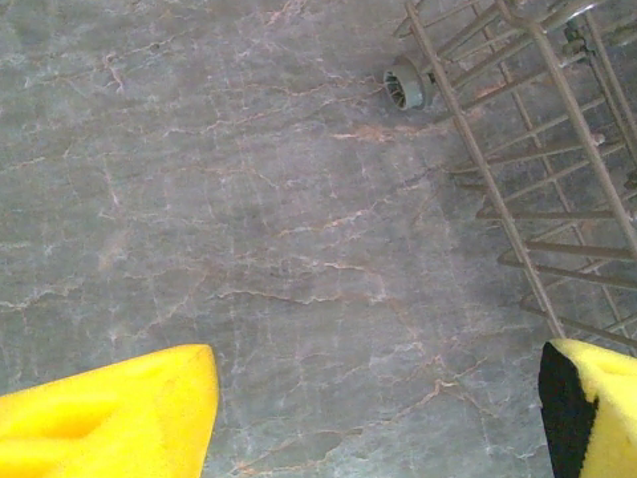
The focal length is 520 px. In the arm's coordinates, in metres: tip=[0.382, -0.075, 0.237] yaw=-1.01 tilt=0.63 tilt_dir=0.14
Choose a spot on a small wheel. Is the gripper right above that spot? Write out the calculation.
Small wheel: pixel (410, 90)
Where the gripper would land: (275, 277)
Error right in the image: about 0.074 m
Error up in the image: about 0.106 m
Image right, in the arm's axes = (cos(yaw), sin(yaw)) = (cos(-1.01), sin(-1.01)) = (0.532, -0.847)
Image up, in the arm's axes = (-sin(yaw), cos(yaw)) = (0.847, 0.532)
Move = error right * image right + error up * image up = 0.074 * (0.532, -0.847) + 0.106 * (0.847, 0.532) = (0.129, -0.006) m
New position = tip + move = (0.382, -0.075) + (0.129, -0.006) = (0.511, -0.081) m
Length of the move = sqrt(0.129^2 + (-0.006)^2) = 0.129 m
Lined up (within 0.02 m)? 0.129 >= 0.02, so no
